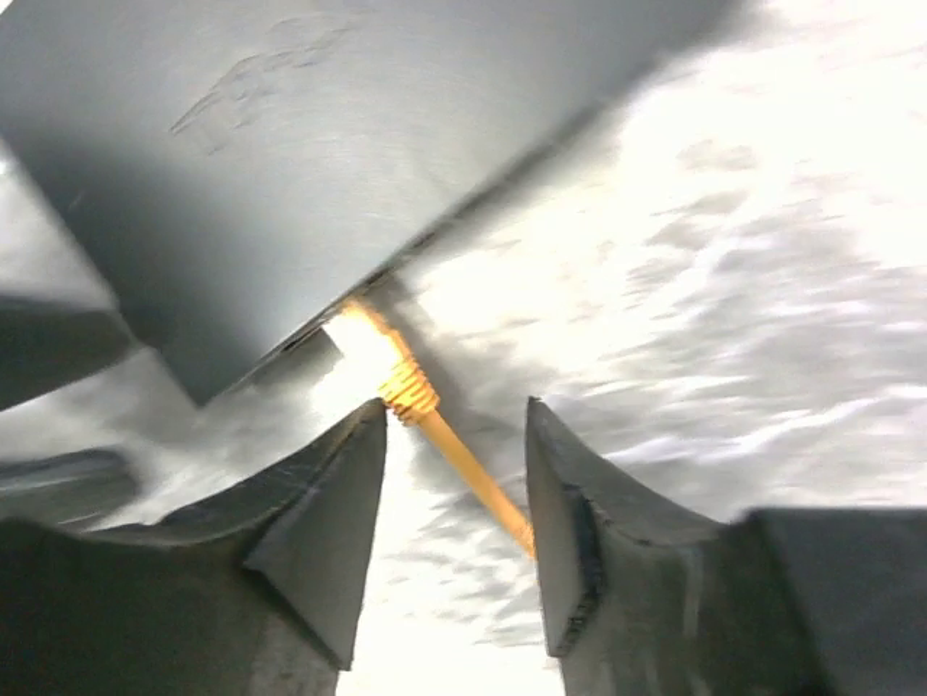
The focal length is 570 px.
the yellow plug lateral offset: left 2.4 cm
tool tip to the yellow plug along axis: 1.5 cm
